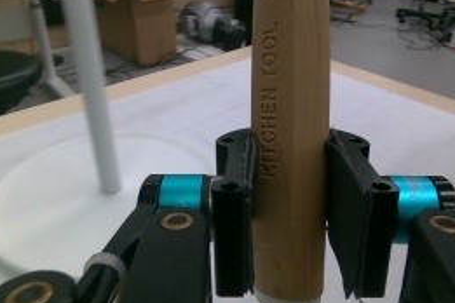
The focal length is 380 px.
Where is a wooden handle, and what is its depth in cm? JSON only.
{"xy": [290, 124], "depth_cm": 9.4}
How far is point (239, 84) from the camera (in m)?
0.613
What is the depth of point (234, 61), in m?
0.701
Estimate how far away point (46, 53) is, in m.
1.922
